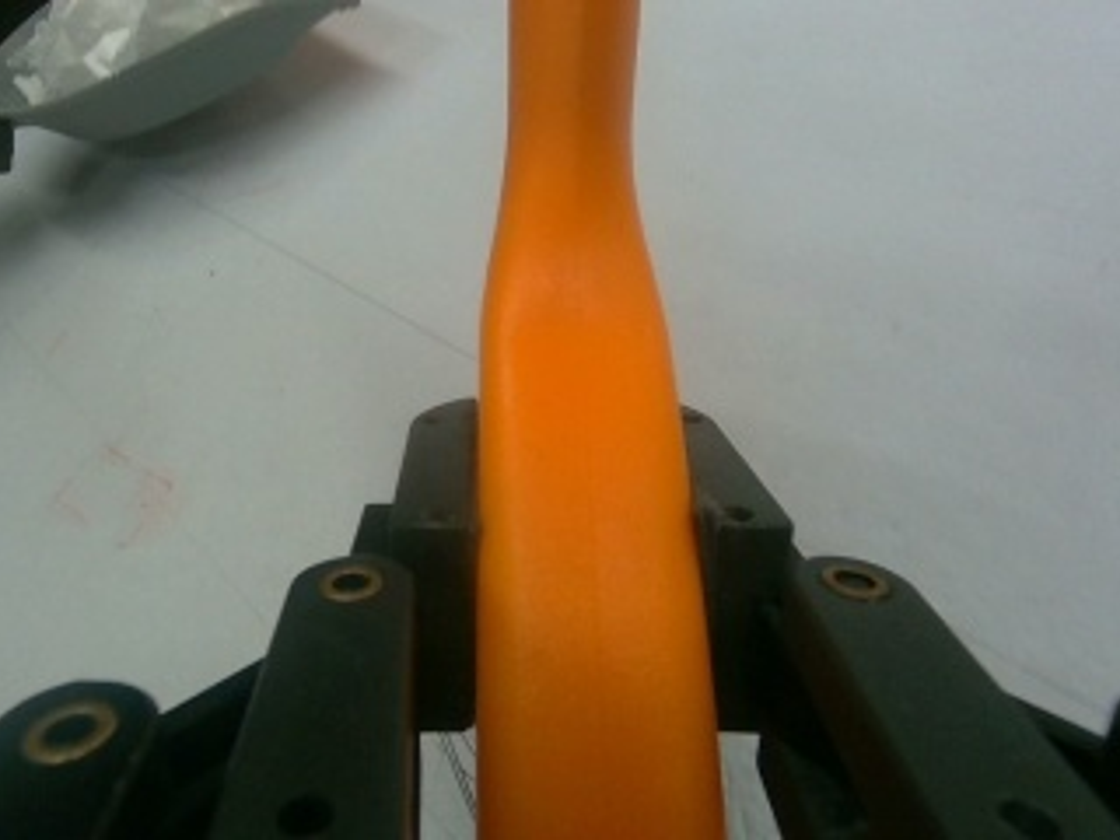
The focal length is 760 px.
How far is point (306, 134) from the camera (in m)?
0.32
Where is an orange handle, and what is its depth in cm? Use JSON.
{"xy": [596, 673], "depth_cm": 7.1}
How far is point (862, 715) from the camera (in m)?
0.06
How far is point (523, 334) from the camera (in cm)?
9.2
